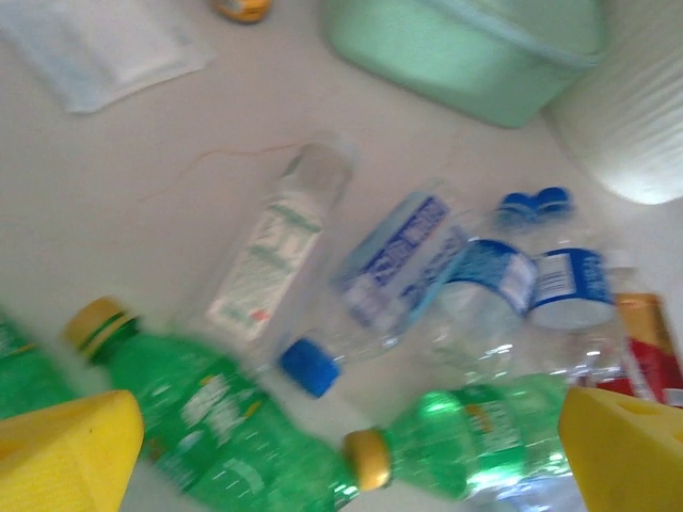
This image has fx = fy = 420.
Question: Turned upside down by a half turn, would the image show the green bottle seen at (219, 436) in its right half?
Answer: yes

Question: If this photo were rotated 360 degrees, which side would the green bottle seen at (219, 436) be on, right or left?
Answer: left

